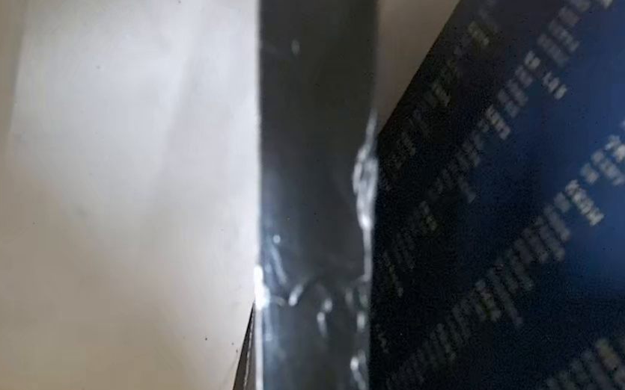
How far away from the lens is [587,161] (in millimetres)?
112

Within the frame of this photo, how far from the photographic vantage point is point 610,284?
100 mm

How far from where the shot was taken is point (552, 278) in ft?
0.363

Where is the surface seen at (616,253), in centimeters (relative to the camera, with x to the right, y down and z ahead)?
(6.0, 1.2, 10.0)

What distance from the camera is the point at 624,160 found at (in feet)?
0.342

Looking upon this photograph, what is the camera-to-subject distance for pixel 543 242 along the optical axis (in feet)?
0.377

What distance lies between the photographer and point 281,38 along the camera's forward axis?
2.44 inches

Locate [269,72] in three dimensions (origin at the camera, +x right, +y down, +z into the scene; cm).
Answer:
(-0.5, -1.3, 6.2)

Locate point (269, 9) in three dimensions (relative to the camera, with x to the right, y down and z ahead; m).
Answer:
(-0.005, -0.019, 0.062)

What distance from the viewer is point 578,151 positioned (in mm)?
114

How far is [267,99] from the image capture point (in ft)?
0.201

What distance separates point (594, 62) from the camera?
11.7 centimetres
